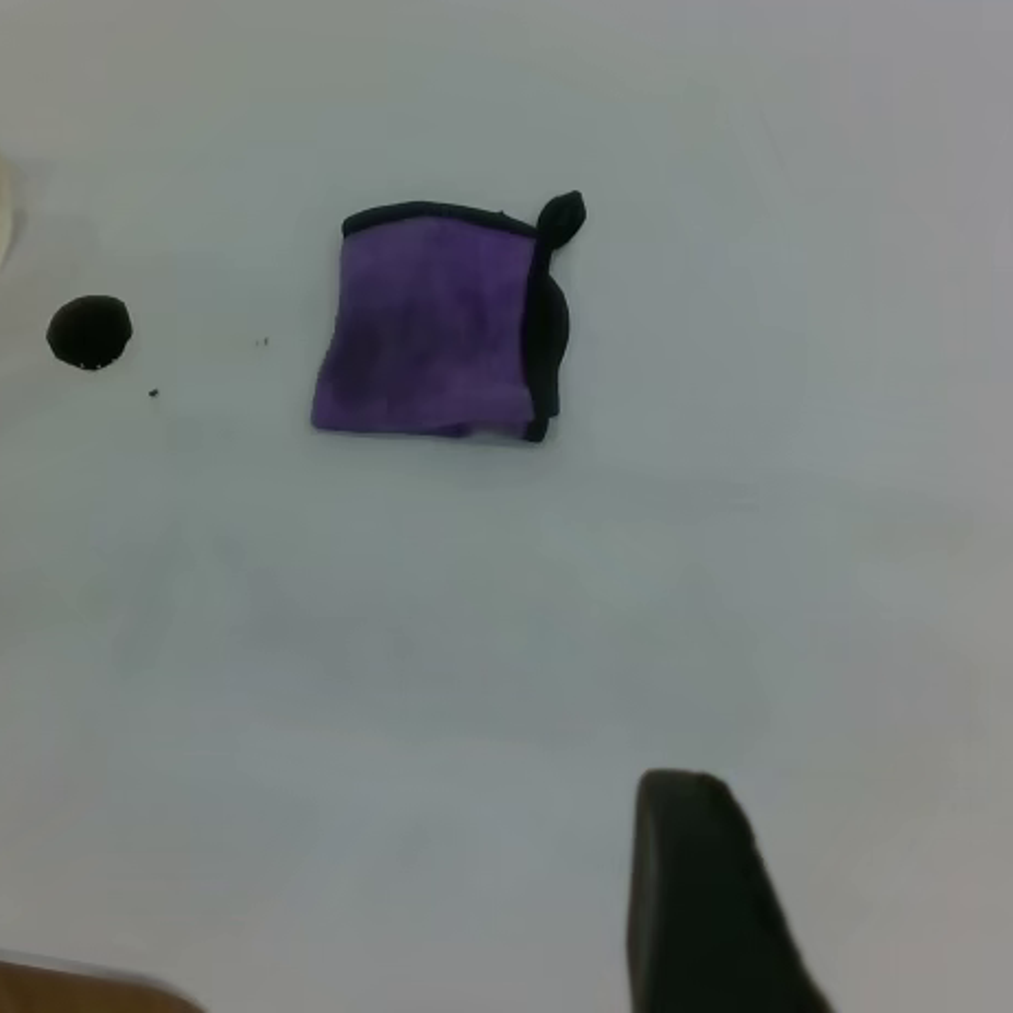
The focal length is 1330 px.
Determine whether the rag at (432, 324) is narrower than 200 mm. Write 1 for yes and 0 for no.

1

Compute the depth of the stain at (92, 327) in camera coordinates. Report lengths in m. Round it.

0.61 m.

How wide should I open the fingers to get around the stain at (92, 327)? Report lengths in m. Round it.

0.04 m.

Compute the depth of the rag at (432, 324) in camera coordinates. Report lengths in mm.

585 mm.

